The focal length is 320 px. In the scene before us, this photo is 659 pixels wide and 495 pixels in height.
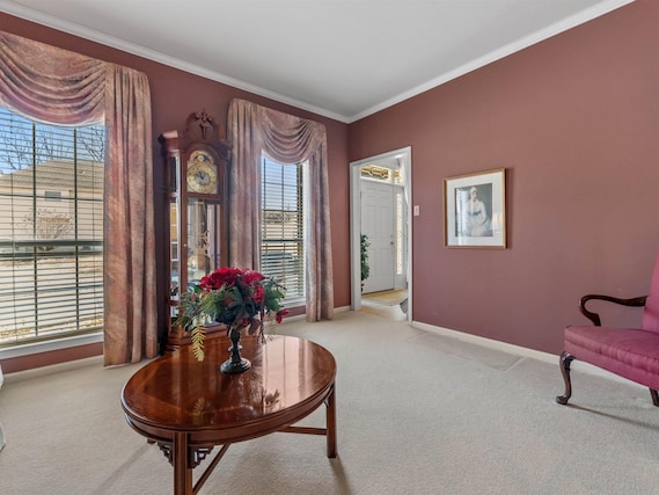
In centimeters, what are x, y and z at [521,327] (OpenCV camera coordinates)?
(178, 74, 291)

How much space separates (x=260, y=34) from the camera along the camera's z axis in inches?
107

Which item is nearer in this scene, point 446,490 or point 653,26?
point 446,490

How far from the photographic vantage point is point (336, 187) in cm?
448

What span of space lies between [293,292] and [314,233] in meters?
0.84

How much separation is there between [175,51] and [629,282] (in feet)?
14.1

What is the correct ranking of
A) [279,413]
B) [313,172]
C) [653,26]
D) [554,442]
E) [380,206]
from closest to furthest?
[279,413], [554,442], [653,26], [313,172], [380,206]

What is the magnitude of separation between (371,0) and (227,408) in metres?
2.75

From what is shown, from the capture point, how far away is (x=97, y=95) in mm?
2627

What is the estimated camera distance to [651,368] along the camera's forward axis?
1.54 meters

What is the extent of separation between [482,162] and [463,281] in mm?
1230

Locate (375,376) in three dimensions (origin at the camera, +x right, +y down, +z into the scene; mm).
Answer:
(368, 1016, 2496)

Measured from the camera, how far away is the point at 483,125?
314cm

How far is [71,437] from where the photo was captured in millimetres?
1771

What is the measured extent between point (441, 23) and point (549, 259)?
2179 mm

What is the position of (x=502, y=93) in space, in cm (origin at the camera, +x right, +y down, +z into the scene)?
(165, -147, 299)

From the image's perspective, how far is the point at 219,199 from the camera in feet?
10.2

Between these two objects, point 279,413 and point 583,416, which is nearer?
point 279,413

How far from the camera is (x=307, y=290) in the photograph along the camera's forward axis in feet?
13.4

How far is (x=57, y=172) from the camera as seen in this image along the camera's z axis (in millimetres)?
2636

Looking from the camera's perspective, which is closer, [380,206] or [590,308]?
[590,308]

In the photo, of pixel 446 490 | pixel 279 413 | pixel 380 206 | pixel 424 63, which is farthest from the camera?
pixel 380 206

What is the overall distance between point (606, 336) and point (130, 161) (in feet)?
12.1
